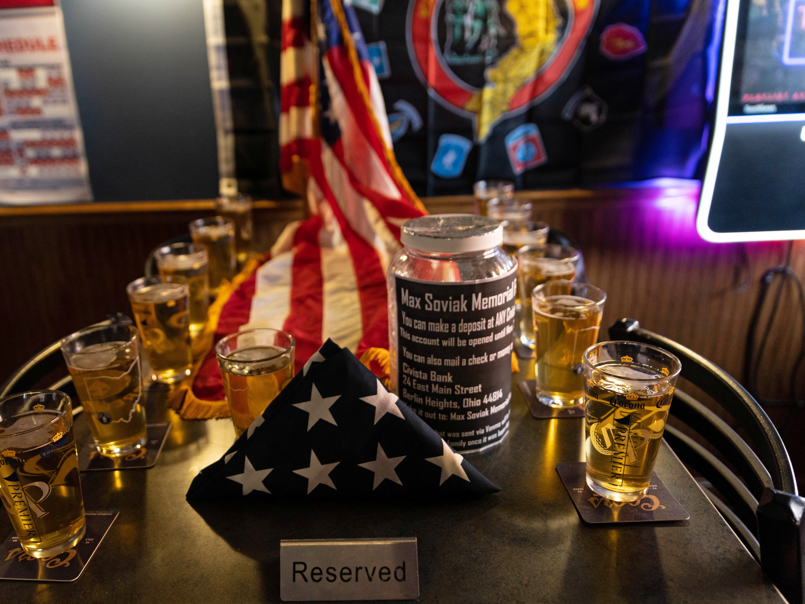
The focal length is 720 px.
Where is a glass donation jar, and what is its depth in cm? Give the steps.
Position in the image: (454, 326)
Edges: (446, 215), (463, 451)
Apparent size = sqrt((463 - 446)^2 + (451 - 215)^2) = 237 px
Physical size: about 23.8 cm
Depth = focal length * physical size / apparent size = 720 * 23.8 / 237 = 72.3 cm
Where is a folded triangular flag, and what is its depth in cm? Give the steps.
Position in the image: (338, 445)
Edges: (205, 467), (497, 487)
Apparent size = sqrt((497 - 205)^2 + (487 - 467)^2) = 293 px
Physical size: about 27.6 cm
Depth = focal length * physical size / apparent size = 720 * 27.6 / 293 = 67.8 cm
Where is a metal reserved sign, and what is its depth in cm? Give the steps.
Position in the image: (349, 570)
Edges: (279, 570), (417, 569)
Apparent size = sqrt((417 - 279)^2 + (570 - 569)^2) = 138 px
Physical size: about 11.4 cm
Depth = focal length * physical size / apparent size = 720 * 11.4 / 138 = 59.5 cm
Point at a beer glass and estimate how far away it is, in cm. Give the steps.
Position in the image: (34, 467)
Edges: (16, 395), (57, 553)
Apparent size = sqrt((57 - 16)^2 + (553 - 395)^2) = 163 px
Physical size: about 14.3 cm
Depth = focal length * physical size / apparent size = 720 * 14.3 / 163 = 63.2 cm
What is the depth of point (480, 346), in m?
0.711
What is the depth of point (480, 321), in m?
0.700
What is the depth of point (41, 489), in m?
0.622
